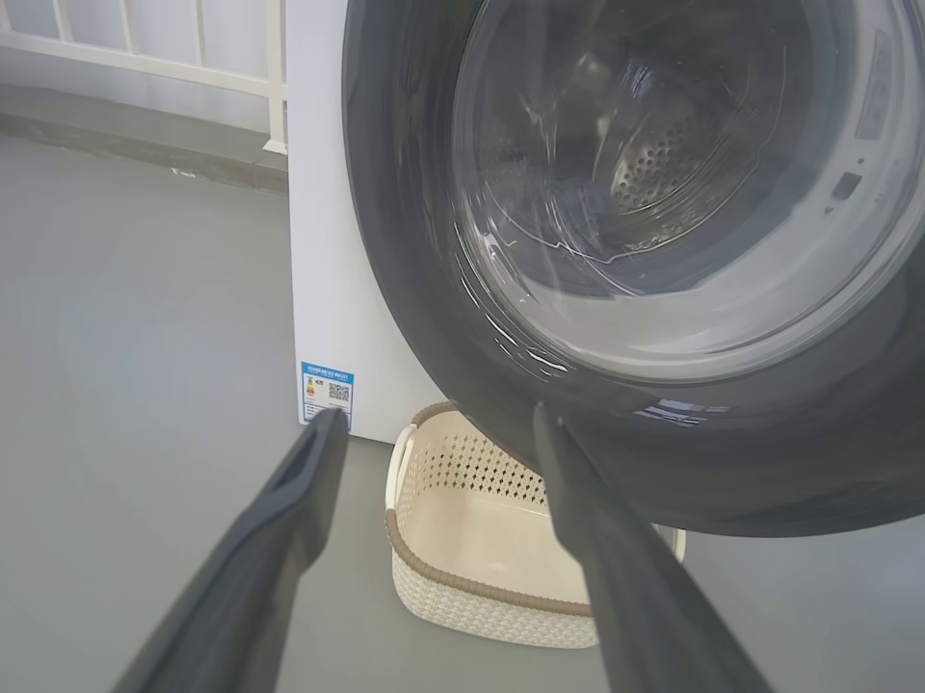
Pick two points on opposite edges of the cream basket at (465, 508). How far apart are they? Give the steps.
Actual size ≈ 24.4 cm
Edges: (433, 404), (506, 642)
Size in pixels = √((506 - 433)² + (642 - 404)²) = 249 px
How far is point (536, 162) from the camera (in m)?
0.43
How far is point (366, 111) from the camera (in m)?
0.37
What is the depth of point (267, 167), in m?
1.15
